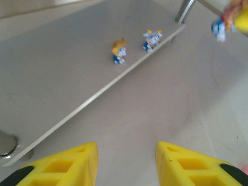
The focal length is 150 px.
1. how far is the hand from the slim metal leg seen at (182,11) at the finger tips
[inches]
About 16.2 in
